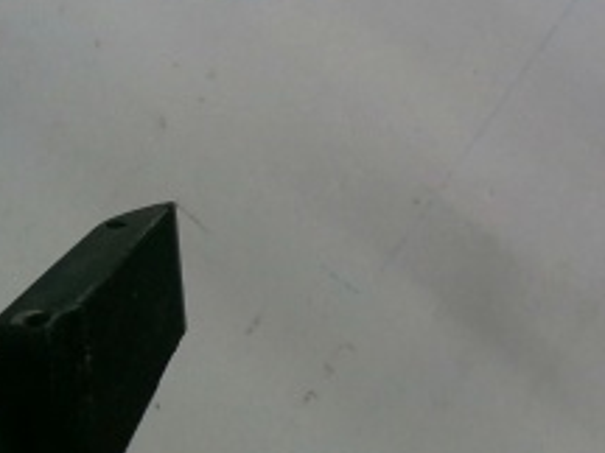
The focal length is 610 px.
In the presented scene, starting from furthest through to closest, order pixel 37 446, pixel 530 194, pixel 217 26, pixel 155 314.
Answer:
pixel 217 26 > pixel 530 194 > pixel 155 314 > pixel 37 446

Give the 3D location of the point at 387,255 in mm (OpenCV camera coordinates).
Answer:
(25, 9, 179)

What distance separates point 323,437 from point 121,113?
0.120 metres

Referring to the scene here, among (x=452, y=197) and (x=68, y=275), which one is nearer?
(x=68, y=275)

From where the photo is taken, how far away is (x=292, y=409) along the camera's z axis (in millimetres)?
185

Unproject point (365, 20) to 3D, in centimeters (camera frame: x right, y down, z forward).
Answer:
(1.9, -6.3, 18.3)

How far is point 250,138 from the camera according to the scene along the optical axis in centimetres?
19.1

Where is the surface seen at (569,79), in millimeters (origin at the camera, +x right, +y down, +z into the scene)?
(77, -42, 168)

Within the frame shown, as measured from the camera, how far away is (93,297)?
7.4cm

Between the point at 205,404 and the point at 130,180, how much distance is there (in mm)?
75

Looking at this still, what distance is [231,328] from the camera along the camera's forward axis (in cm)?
19.0

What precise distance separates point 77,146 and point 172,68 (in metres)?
0.041

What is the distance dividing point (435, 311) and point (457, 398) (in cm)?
2.5

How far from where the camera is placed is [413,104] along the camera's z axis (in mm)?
179

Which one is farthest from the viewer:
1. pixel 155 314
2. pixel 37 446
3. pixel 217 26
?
pixel 217 26

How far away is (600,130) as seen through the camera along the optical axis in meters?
0.166

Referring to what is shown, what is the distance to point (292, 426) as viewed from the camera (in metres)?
0.185

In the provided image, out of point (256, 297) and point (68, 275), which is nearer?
point (68, 275)

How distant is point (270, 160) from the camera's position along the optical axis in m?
0.189

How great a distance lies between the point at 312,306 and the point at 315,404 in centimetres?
2.9

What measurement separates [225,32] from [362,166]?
0.204 ft

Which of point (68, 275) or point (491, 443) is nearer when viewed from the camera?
point (68, 275)

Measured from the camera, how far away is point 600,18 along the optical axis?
0.166m
